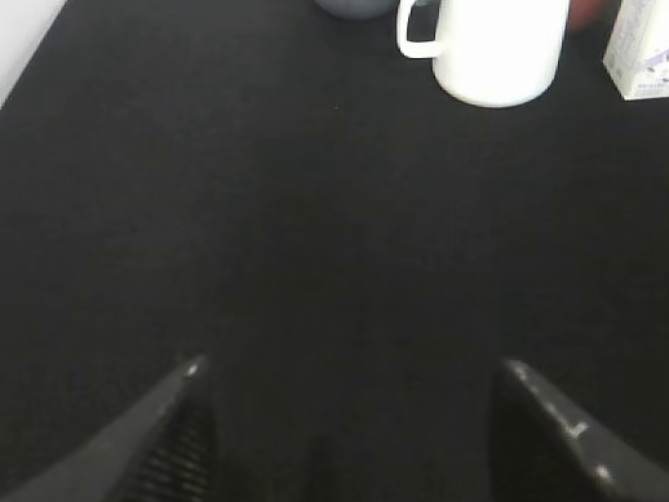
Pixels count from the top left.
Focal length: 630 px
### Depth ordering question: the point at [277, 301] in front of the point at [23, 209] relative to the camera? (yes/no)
yes

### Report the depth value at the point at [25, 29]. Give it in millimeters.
530 mm

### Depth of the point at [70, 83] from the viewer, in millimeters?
489 mm

